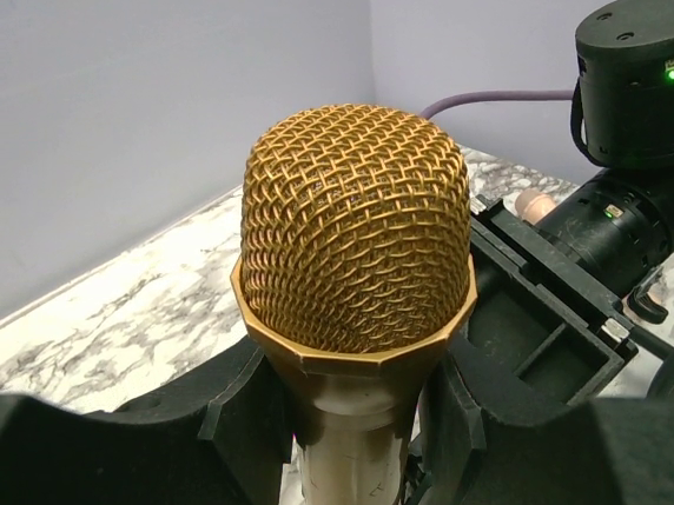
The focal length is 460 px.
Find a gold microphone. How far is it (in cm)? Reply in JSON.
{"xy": [355, 288], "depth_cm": 7.8}
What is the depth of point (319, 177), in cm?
7.5
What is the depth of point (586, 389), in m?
0.172
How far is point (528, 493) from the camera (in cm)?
4.4
